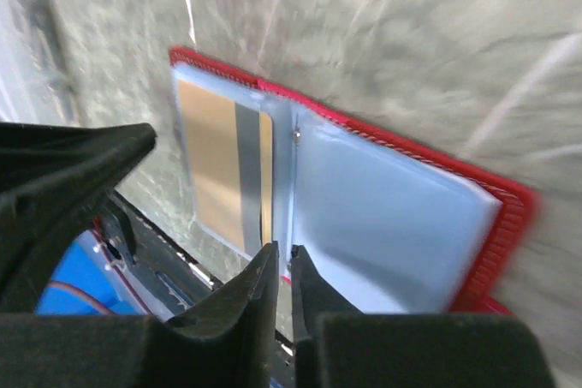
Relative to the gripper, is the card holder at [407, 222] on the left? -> no
